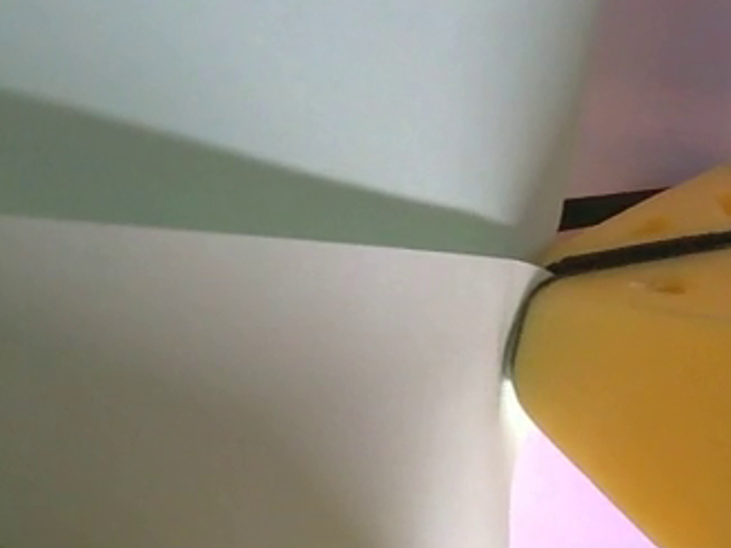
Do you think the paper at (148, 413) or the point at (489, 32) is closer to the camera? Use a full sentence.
Between the paper at (148, 413) and the point at (489, 32), the lens is nearest to the paper at (148, 413).
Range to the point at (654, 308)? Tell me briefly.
The point at (654, 308) appears at a camera distance of 8.6cm.
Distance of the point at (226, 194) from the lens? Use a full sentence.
The point at (226, 194) has a depth from the camera of 7.1cm.
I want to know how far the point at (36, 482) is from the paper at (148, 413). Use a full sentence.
The actual distance between the point at (36, 482) and the paper at (148, 413) is close to 1.0cm.
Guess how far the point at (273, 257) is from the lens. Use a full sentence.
From the viewpoint of this photo, the point at (273, 257) is 7.6cm away.
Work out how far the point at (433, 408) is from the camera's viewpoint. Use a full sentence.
The z-distance from the camera to the point at (433, 408) is 9.8cm.
